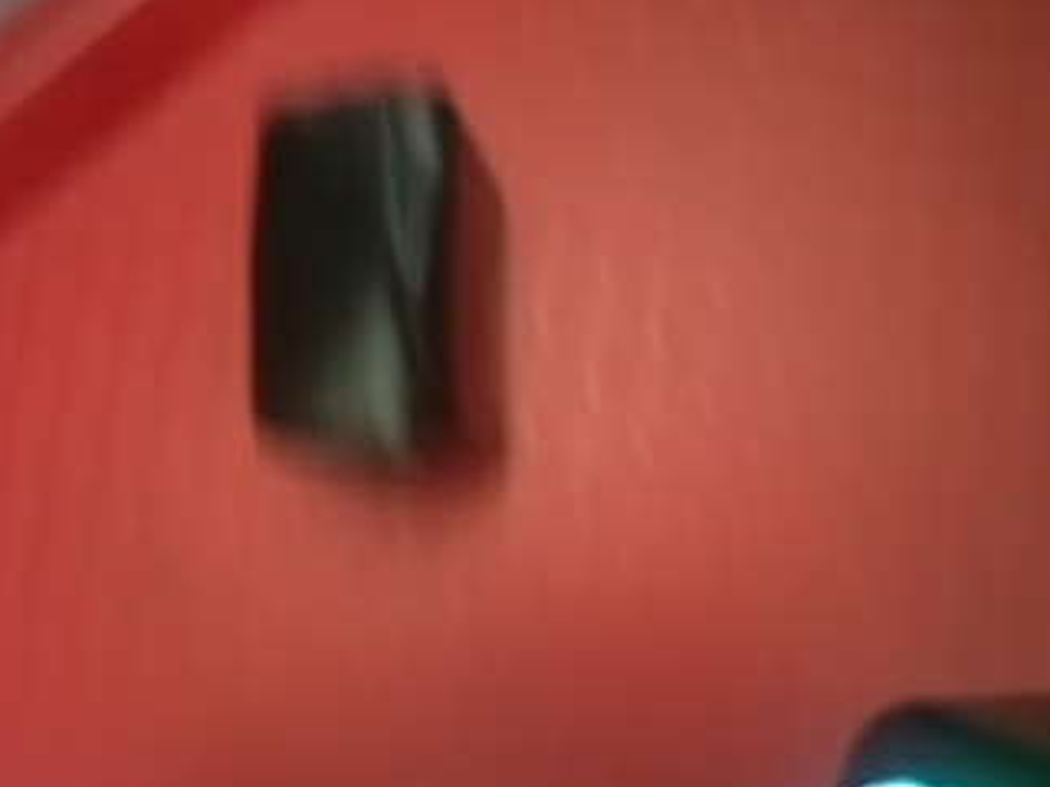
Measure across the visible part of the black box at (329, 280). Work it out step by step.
Physical size ≈ 2.1 cm
Edges: (254, 280), (451, 280)
Size in pixels = 451 − 254 = 197 px
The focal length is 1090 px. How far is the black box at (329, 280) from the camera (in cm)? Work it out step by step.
Distance from the camera = focal length × physical size / size in pixels = 1090 × 2.1 / 197 = 11.6 cm
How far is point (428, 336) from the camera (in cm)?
11.2
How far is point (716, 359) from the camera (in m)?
0.154
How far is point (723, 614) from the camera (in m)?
0.152
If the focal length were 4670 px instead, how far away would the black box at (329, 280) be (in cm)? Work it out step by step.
Distance from the camera = focal length × physical size / size in pixels = 4670 × 2.1 / 197 = 49.8 cm
